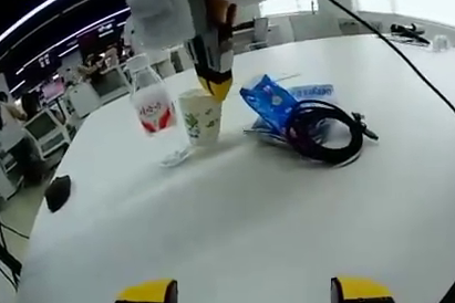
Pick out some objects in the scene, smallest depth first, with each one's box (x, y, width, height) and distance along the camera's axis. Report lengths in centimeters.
1. clear plastic bottle: [126, 54, 62, 112], 29.1 cm
2. coiled black cable: [285, 100, 94, 66], 31.4 cm
3. black computer mouse: [44, 176, 27, 36], 33.4 cm
4. blue snack bag: [245, 84, 93, 60], 34.2 cm
5. blue snack bag: [240, 75, 58, 60], 35.4 cm

